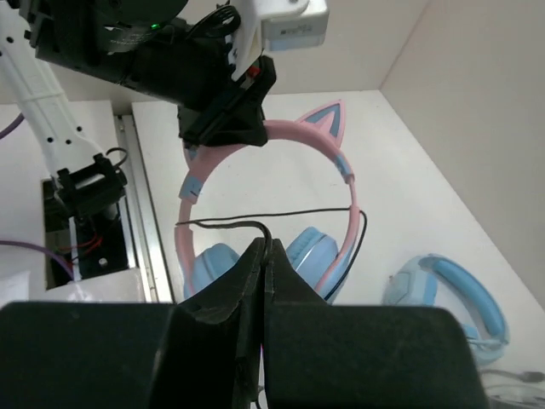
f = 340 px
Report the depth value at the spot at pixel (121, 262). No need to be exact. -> 52 centimetres
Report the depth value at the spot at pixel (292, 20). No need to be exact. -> 19 centimetres
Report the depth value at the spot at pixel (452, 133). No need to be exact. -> 81 centimetres
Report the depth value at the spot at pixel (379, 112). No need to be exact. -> 93 centimetres
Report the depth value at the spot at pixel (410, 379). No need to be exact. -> 3 centimetres
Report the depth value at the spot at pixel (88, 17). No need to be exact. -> 17 centimetres
